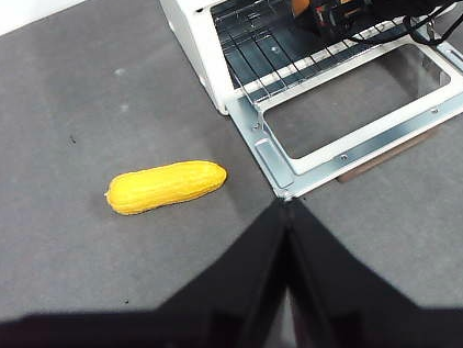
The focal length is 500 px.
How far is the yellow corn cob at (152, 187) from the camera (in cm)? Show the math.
Physical size ~ 13.4 cm
Edge pixels: (106, 199), (223, 170)
Size in pixels = sqrt((223 - 106)**2 + (199 - 170)**2) = 121 px
Distance from the camera = focal length * physical size / size in pixels = 500 * 13.4 / 121 = 55.4 cm
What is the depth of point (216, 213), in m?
0.57
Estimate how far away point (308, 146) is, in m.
0.62
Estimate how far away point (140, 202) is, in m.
0.56
